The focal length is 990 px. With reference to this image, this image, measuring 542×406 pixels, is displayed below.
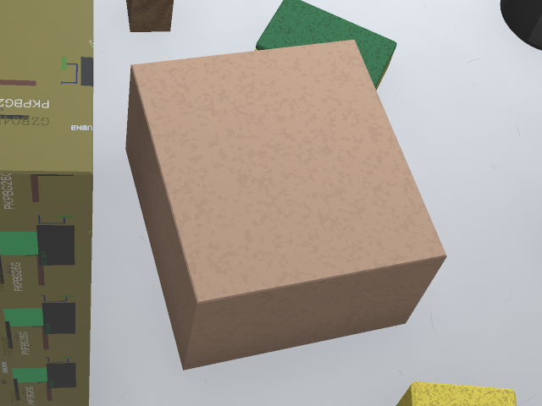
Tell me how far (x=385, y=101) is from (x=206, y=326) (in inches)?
10.45

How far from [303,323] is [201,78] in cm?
16.1

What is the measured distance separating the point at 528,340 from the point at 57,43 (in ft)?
1.307

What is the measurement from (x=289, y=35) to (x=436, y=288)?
0.213 m

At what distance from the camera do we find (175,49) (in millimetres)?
732

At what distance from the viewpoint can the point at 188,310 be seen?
0.549 metres

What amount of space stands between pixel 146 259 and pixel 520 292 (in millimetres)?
251

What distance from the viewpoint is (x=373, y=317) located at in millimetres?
612

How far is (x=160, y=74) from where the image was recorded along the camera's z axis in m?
0.602

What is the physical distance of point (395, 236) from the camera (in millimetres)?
565

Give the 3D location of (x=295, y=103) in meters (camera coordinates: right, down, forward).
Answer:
(0.015, -0.061, 0.606)

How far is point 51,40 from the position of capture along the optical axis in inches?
14.70

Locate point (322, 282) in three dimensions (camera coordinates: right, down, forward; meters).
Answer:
(0.028, 0.044, 0.545)

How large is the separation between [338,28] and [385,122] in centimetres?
14.7

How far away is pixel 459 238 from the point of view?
0.680m

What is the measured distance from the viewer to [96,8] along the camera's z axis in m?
0.742

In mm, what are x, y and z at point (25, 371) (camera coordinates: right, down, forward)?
(-118, 81, 480)

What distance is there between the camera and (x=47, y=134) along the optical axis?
350mm
